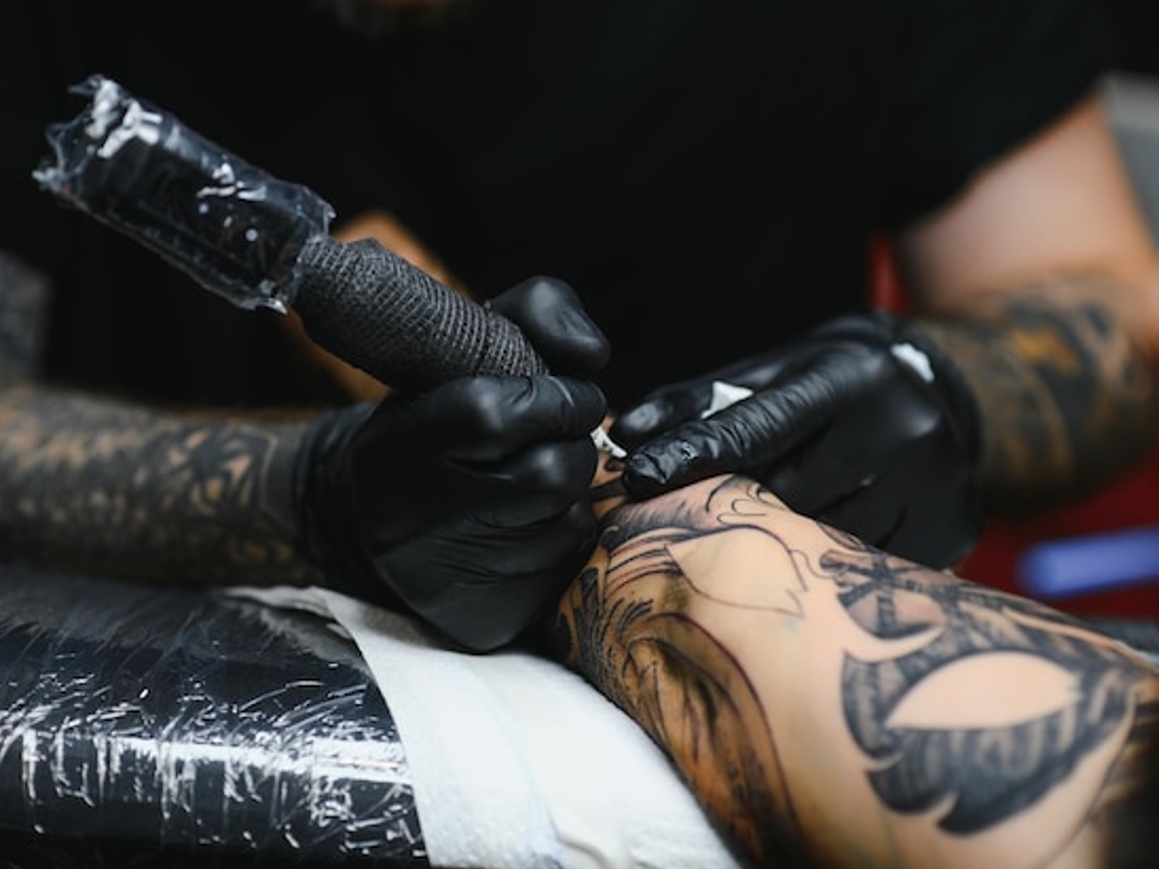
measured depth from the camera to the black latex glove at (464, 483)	28.1 inches
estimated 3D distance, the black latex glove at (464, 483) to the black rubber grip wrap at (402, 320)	2.6 inches
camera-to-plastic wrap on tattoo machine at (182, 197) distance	25.6 inches
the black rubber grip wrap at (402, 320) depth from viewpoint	26.8 inches
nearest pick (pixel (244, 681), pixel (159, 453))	Pixel (244, 681)
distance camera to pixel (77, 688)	26.3 inches
